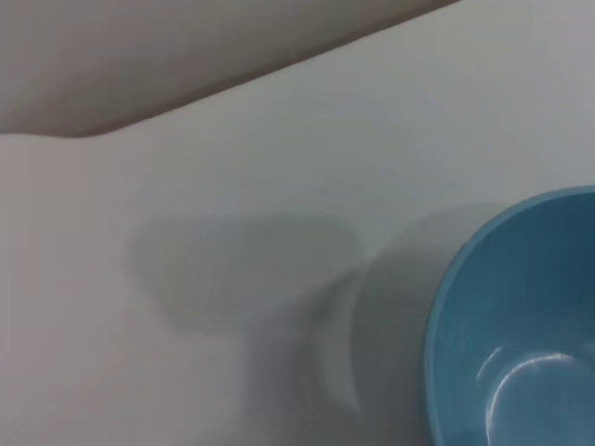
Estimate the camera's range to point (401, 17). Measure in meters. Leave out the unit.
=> 0.376
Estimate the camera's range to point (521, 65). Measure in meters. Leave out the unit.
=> 0.324
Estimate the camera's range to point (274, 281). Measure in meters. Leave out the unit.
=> 0.260
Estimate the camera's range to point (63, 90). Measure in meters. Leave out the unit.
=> 0.288
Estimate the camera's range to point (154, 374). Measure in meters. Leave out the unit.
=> 0.239
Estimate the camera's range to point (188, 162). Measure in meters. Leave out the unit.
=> 0.285
